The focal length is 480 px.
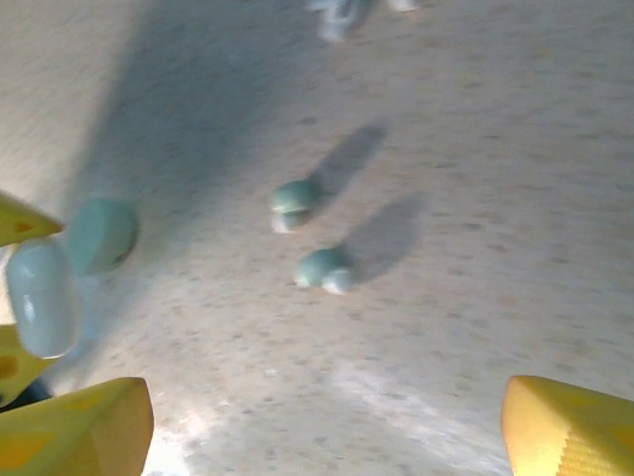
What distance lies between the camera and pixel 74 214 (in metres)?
0.38

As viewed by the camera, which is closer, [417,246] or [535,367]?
[535,367]

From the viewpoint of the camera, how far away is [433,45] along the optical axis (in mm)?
194

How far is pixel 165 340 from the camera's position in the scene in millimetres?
299

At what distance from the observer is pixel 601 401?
0.255ft

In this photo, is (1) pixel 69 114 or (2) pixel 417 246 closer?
(2) pixel 417 246

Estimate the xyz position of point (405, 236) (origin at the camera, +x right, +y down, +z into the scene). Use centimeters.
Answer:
(3.7, -0.1, 19.9)

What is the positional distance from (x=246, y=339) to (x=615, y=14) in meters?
0.21

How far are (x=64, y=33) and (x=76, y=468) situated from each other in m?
0.45

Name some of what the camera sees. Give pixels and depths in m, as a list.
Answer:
- teal earbuds (294, 201): 0.223 m
- teal pebble-shaped case (104, 235): 0.306 m

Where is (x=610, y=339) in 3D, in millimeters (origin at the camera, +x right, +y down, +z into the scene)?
(94, 32, 152)

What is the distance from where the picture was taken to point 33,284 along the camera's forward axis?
0.17m

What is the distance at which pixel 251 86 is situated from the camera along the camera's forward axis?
0.26 m

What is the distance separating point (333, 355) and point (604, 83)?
0.494 feet

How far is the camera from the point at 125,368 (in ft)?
1.07

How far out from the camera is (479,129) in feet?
0.59

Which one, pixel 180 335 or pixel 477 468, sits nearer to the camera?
pixel 477 468

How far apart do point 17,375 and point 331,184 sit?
15.5 cm
